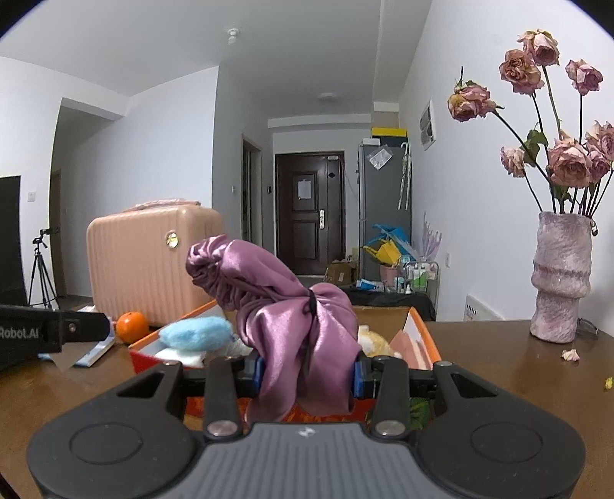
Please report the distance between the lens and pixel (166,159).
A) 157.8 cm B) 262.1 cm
B
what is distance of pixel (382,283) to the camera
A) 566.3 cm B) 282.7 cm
B
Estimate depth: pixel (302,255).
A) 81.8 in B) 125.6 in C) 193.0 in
C
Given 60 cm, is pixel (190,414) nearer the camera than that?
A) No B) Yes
B
